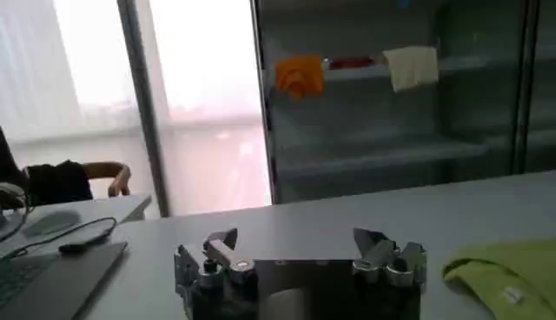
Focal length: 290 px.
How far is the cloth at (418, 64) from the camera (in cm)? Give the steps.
Physical size ≈ 19.2 cm
Edges: (390, 71), (436, 60)
Size in the image = √((436 − 390)² + (71 − 60)²) = 47 px
Depth = focal length × physical size / size in the image = 290 × 19.2 / 47 = 118.5 cm
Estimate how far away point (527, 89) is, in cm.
106.1
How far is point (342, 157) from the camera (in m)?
1.226
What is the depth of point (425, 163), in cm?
156.3
